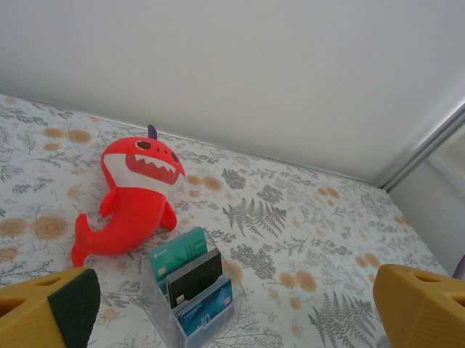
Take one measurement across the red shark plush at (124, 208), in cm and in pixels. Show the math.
Real size ≈ 13.8 cm
Edges: (100, 160), (142, 244)
Size in pixels = sqrt((142 - 100)^2 + (244 - 160)^2) = 94 px
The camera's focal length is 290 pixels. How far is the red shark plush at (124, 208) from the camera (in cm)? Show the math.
Depth = focal length * real size / size in pixels = 290 * 13.8 / 94 = 42.6 cm
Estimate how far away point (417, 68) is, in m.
0.70
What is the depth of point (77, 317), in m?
0.08
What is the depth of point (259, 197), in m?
0.61
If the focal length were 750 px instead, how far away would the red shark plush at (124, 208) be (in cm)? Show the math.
Depth = focal length * real size / size in pixels = 750 * 13.8 / 94 = 110.1 cm
